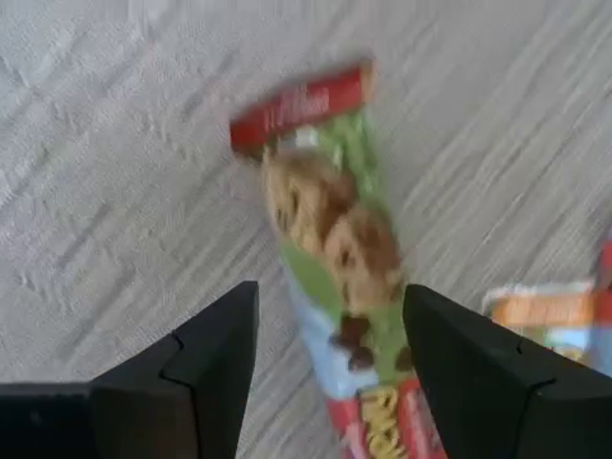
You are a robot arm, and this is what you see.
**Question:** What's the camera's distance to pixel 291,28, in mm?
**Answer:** 143 millimetres

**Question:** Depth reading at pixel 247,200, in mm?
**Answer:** 146 millimetres

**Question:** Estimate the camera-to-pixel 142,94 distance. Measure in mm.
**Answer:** 135 millimetres

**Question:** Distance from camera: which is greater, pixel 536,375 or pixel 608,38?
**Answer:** Pixel 608,38

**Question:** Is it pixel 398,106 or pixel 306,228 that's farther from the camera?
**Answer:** Pixel 398,106

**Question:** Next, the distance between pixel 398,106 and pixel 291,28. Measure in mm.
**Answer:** 47 millimetres

